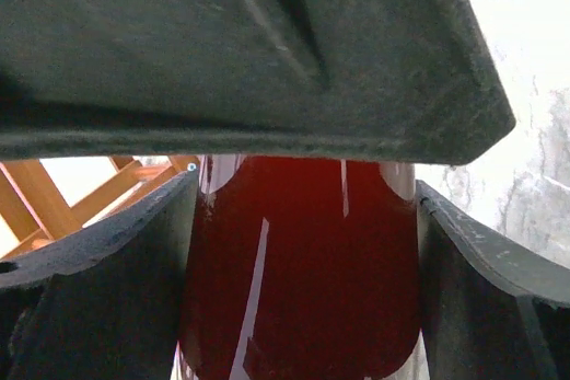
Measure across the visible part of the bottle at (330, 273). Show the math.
True size ≈ 5.5 cm
Edge pixels: (186, 273), (417, 273)
Size in the image = 417 − 186 = 231 px
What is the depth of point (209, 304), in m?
0.104
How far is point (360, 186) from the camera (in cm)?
10.3
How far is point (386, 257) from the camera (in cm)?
10.6
